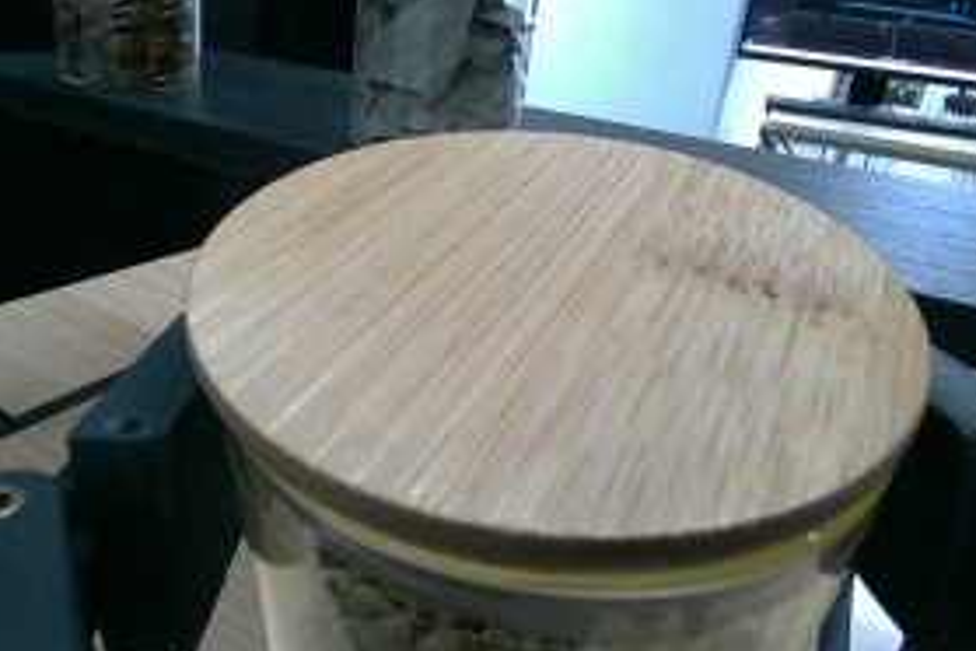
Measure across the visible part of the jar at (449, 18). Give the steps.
True size ≈ 6.1 cm
Opposite edges: (359, 14), (534, 23)
Size in the image = √((534 − 359)² + (23 − 14)²) = 175 px
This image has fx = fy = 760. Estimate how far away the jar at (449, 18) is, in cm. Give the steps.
Depth = focal length × true size / size in the image = 760 × 6.1 / 175 = 26.5 cm
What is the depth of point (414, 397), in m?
0.060
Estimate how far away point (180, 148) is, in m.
0.302
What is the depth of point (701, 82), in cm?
177.2
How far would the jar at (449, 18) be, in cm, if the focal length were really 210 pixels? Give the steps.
Depth = focal length × true size / size in the image = 210 × 6.1 / 175 = 7.3 cm
